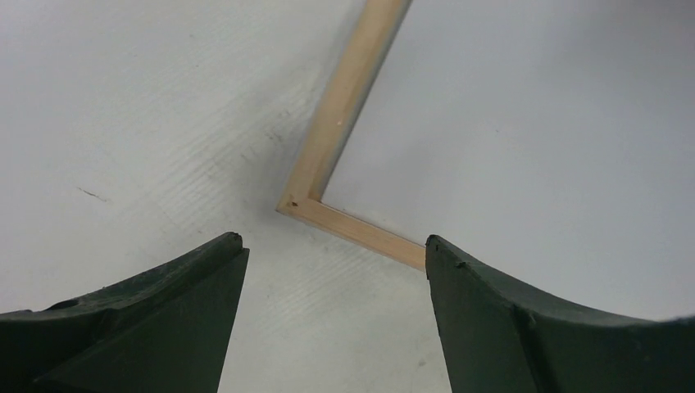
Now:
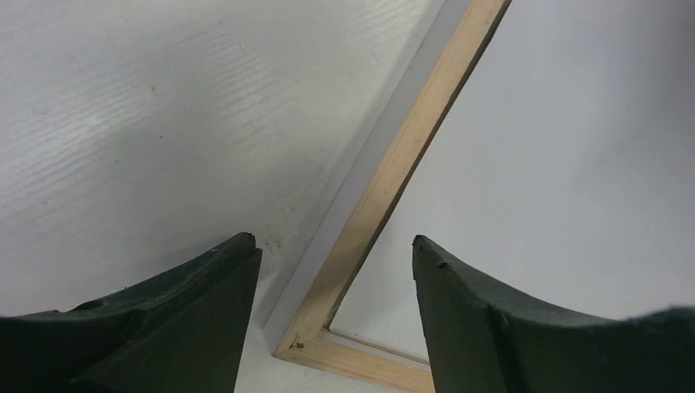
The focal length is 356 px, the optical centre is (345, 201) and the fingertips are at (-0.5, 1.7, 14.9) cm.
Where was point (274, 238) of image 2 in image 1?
[276, 135]
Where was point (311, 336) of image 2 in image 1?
[302, 198]
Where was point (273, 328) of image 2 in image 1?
[275, 191]
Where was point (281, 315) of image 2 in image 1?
[281, 181]
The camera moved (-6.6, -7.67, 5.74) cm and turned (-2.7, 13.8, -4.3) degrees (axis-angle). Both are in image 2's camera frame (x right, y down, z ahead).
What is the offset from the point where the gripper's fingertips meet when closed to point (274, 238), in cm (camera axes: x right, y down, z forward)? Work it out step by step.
Match in image 1: (276, 135)
Lens distortion: small
With the camera's turn undone = (276, 135) rotated by (2.7, -13.8, 4.3) degrees = (186, 103)
Parallax in y = 103 − 238 = -135 px
Pixels from centre = 103 − 201 = -98 px
Depth = (focal length × move down − pixels from centre × move ahead) / parallax = (356 × (-7.67) − (-98) × 5.74) / (-135) = (-2730.52 − (-562.52)) / (-135) = -2168 / (-135) = 16.1 cm
Right of the camera = (x − centre x) × depth / focal length = (274 − 345) × 16.1 / 356 = -3.2 cm
Down from the camera = (y − centre y) × depth / focal length = (238 − 201) × 16.1 / 356 = 1.7 cm
From the fingertips = (right, down, depth) − fingertips = (-3.2, 1.7, 16.1) − (-0.5, 1.7, 14.9) = (-2.7, 0.0, 1.2) cm
Between the fingers? maybe
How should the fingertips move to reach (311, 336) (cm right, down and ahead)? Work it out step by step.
Match in image 1: (302, 198)
Lens distortion: small
With the camera's turn undone = (302, 198) rotated by (2.7, -13.8, 4.3) degrees = (212, 174)
Parallax in y = 174 − 336 = -162 px
Pixels from centre = 174 − 201 = -27 px
Depth = (focal length × move down − pixels from centre × move ahead) / parallax = (356 × (-7.67) − (-27) × 5.74) / (-162) = (-2730.52 − (-154.98)) / (-162) = -2575.54 / (-162) = 15.9 cm
Right of the camera = (x − centre x) × depth / focal length = (311 − 345) × 15.9 / 356 = -1.5 cm
Down from the camera = (y − centre y) × depth / focal length = (336 − 201) × 15.9 / 356 = 6.0 cm
From the fingertips = (right, down, depth) − fingertips = (-1.5, 6.0, 15.9) − (-0.5, 1.7, 14.9) = (-1.0, 4.3, 1.0) cm
Between the fingers? no
